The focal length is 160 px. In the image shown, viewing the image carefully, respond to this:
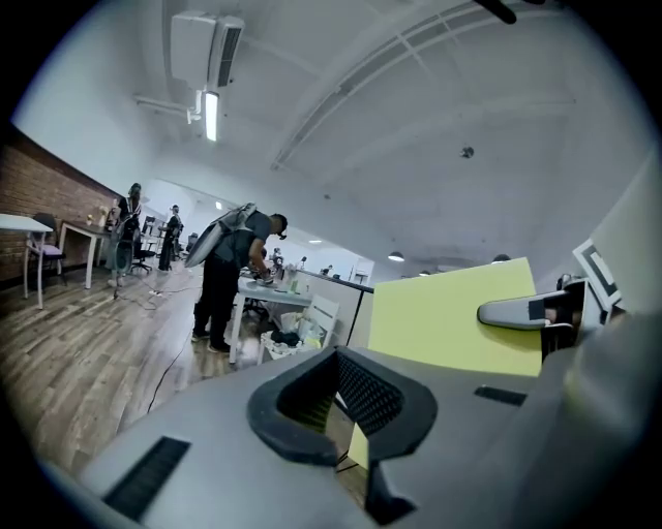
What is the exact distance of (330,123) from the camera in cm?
216.3

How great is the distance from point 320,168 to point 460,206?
362.8 centimetres

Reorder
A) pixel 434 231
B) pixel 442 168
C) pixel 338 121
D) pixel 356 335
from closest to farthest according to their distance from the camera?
pixel 356 335
pixel 338 121
pixel 442 168
pixel 434 231

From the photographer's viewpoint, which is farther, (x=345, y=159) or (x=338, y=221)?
(x=338, y=221)

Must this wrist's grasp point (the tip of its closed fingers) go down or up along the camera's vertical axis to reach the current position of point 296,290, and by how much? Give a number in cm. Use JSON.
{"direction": "down", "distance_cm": 22.3}

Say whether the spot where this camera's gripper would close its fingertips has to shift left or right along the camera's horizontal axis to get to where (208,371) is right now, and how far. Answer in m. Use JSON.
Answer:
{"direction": "left", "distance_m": 1.067}

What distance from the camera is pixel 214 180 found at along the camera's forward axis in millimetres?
3075

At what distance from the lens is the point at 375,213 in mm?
5068

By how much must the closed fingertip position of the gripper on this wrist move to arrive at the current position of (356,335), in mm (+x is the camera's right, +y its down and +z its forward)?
(172, 501, 1077)

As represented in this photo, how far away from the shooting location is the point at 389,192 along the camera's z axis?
3751 millimetres

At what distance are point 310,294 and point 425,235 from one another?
16.397 feet

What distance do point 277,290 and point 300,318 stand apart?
0.46 metres

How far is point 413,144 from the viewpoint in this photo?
6.953 feet

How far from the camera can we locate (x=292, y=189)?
4.08 meters

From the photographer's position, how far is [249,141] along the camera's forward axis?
2.69m

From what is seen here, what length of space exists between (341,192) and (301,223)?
5.073 feet

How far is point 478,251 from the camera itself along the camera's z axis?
4301mm

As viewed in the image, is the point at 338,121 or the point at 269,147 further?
the point at 269,147

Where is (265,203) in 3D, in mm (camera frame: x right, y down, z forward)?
(-1852, -1717, 3850)

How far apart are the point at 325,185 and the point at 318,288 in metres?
3.72

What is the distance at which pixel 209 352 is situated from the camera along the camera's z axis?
1.19 meters

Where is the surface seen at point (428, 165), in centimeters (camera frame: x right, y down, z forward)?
(184.6, -196.7, 246.0)

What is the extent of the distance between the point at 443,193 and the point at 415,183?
72.0cm

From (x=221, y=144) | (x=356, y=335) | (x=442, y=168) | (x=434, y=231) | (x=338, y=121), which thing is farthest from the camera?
(x=434, y=231)

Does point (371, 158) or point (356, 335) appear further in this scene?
point (371, 158)

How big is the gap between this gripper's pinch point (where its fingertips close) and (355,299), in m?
1.21

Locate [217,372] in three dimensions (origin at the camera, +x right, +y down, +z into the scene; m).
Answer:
(-0.985, 0.902, 0.989)
